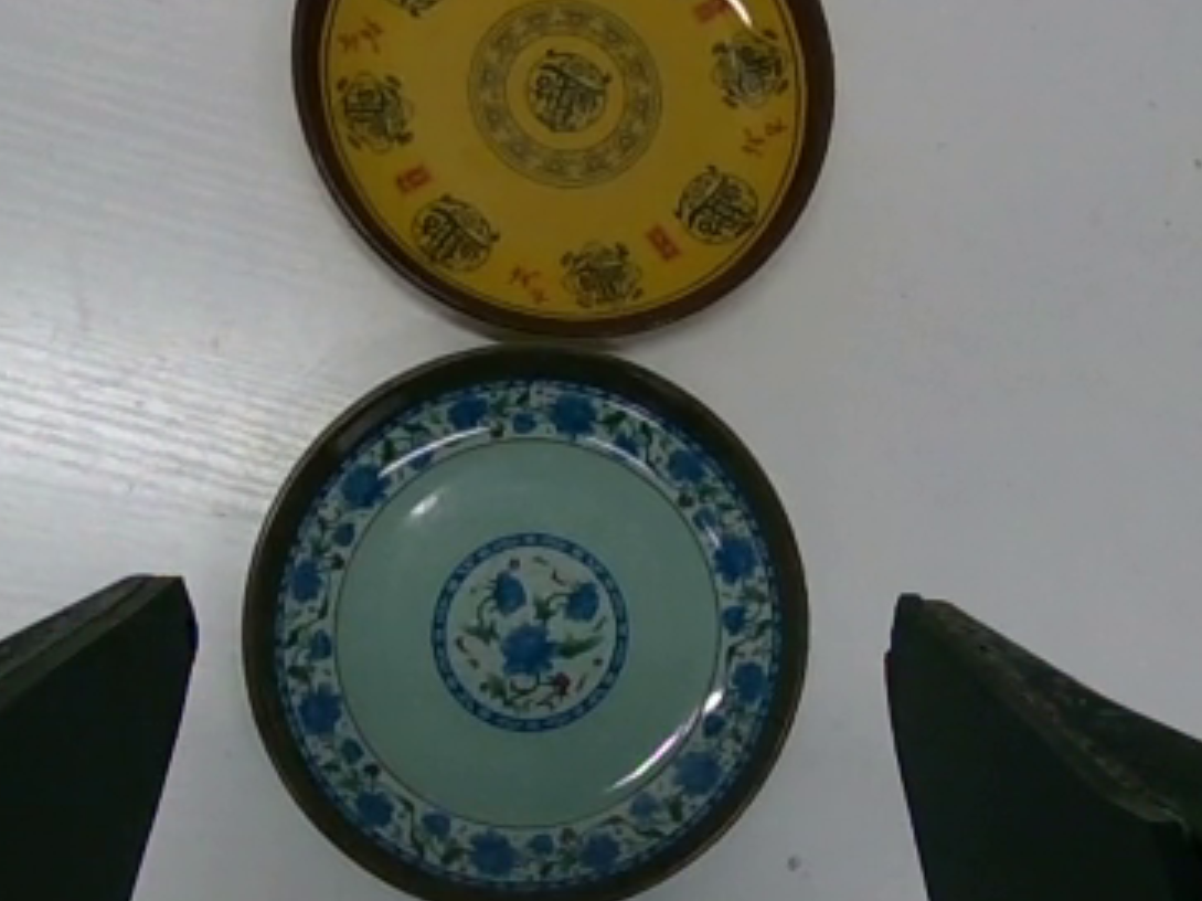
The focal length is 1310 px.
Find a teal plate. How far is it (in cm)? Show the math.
Pixel: (528, 627)
Edges: (246, 632), (806, 632)
Apparent size = 806 - 246 = 560 px
Actual size ~ 15.0 cm
Depth = focal length * actual size / apparent size = 1310 * 15.0 / 560 = 35.1 cm
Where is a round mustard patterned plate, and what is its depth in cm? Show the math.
Pixel: (564, 54)
Edges: (296, 69), (832, 69)
Apparent size = 832 - 296 = 536 px
Actual size ~ 15.1 cm
Depth = focal length * actual size / apparent size = 1310 * 15.1 / 536 = 36.9 cm
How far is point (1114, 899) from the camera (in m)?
0.086
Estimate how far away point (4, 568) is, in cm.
33.5
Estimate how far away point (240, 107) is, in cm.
35.4
